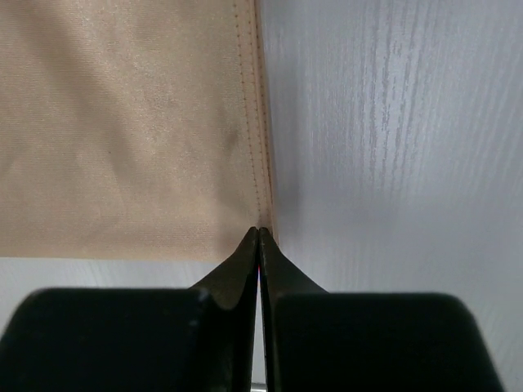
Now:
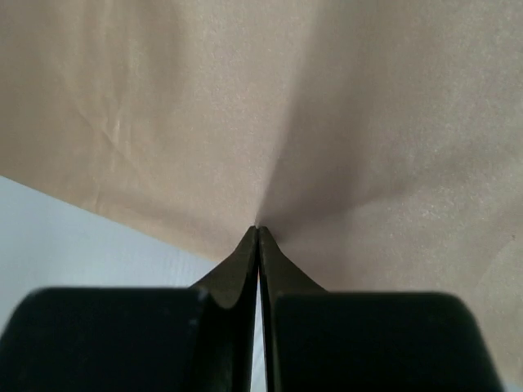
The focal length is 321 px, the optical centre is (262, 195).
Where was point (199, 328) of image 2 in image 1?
on the gripper
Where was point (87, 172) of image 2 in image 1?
out of view
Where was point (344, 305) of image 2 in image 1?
on the gripper
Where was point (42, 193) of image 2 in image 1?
out of view
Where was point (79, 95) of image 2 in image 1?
out of view
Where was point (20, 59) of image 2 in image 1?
out of view
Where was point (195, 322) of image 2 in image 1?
on the gripper
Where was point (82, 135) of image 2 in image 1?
out of view
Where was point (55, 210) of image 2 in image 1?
out of view
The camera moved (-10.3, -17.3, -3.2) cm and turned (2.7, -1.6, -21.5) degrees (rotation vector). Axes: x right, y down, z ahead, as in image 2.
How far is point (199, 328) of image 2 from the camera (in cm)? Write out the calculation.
In image 1: it moves with the camera, so can't triangulate
Estimated depth ~ 3.5 cm
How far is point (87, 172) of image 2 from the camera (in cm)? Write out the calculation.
In image 1: out of view, so can't triangulate
Estimated depth ~ 17.0 cm
